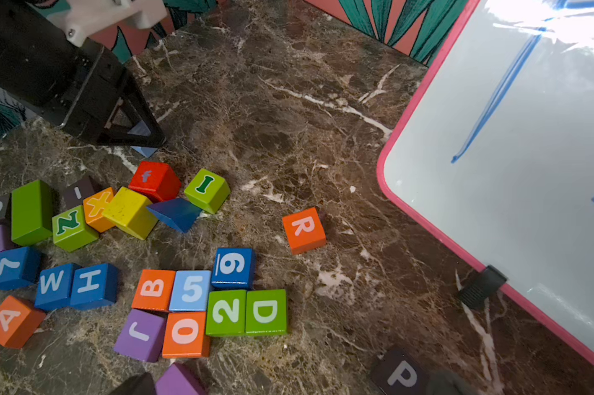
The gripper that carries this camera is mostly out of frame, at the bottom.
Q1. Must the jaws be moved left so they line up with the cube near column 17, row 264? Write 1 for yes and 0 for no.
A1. 1

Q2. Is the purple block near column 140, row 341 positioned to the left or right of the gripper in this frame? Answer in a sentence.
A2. With respect to the fingers, the purple block near column 140, row 341 is located on the left.

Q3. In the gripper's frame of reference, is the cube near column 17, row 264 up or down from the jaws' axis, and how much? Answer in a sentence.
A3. The TCP, moving up or down in the gripper's own frame to center on the cube near column 17, row 264, needs to go 0.047 metres down.

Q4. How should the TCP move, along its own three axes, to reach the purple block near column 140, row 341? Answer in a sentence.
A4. The TCP reaches the purple block near column 140, row 341 after a tool-frame translation of 0.108 metres to the left, 0.073 metres down and 0.088 metres forward.

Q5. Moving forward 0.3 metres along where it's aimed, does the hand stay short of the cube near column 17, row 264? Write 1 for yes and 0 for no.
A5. 0

